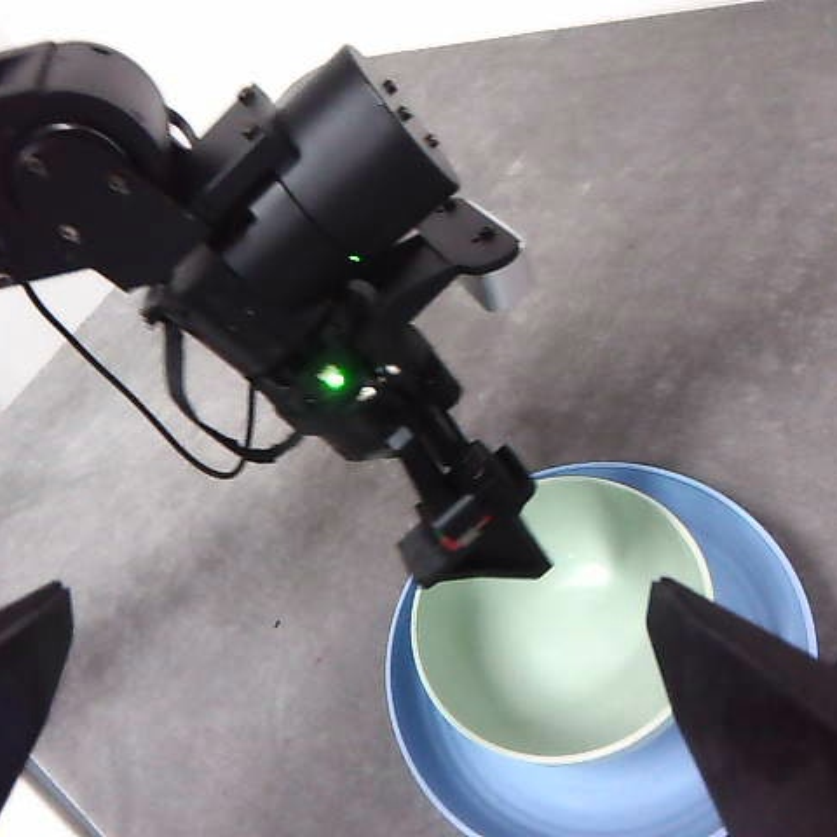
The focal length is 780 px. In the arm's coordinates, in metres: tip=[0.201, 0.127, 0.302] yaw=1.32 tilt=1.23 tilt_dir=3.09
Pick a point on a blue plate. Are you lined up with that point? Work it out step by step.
Blue plate: at (642, 792)
Going straight down, the gripper lands: below the picture
Gap right in the picture ~ -0.012 m
Gap up in the picture ~ 0.066 m
Picture right, in the arm's axes = (cos(yaw), sin(yaw)) = (cos(1.32), sin(1.32)) = (0.248, 0.969)
Picture up, in the arm's axes = (-sin(yaw), cos(yaw)) = (-0.969, 0.248)
Move = gap right * picture right + gap up * picture up = -0.012 * (0.248, 0.969) + 0.066 * (-0.969, 0.248) = (-0.067, 0.005) m
Goal = tip + move = (0.201, 0.127) + (-0.067, 0.005) = (0.134, 0.132) m
Distance to move = sqrt((-0.067)**2 + 0.005**2) = 0.067 m
Lined up (within 0.02 m)? 0.067 >= 0.02, so no
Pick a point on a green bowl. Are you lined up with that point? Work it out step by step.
Green bowl: at (541, 666)
Going straight down, the gripper lands: below the picture
Gap right in the picture ~ -0.043 m
Gap up in the picture ~ 0.129 m
Picture right, in the arm's axes = (cos(yaw), sin(yaw)) = (cos(1.32), sin(1.32)) = (0.248, 0.969)
Picture up, in the arm's axes = (-sin(yaw), cos(yaw)) = (-0.969, 0.248)
Move = gap right * picture right + gap up * picture up = -0.043 * (0.248, 0.969) + 0.129 * (-0.969, 0.248) = (-0.136, -0.010) m
Goal = tip + move = (0.201, 0.127) + (-0.136, -0.010) = (0.065, 0.117) m
Distance to move = sqrt((-0.136)**2 + (-0.010)**2) = 0.136 m
Lined up (within 0.02 m)? 0.136 >= 0.02, so no
